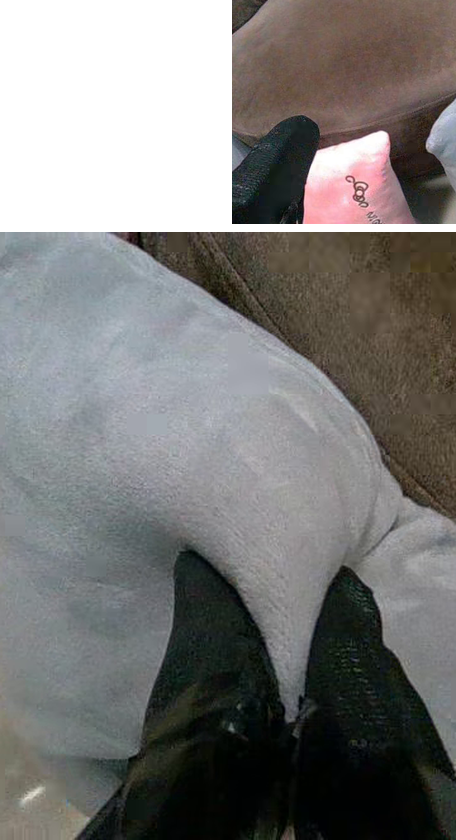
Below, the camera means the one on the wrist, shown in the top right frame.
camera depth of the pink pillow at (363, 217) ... 413 mm.
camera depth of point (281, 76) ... 479 mm.
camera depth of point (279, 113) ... 463 mm.
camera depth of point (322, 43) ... 475 mm.
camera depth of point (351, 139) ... 434 mm.
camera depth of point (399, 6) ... 458 mm.
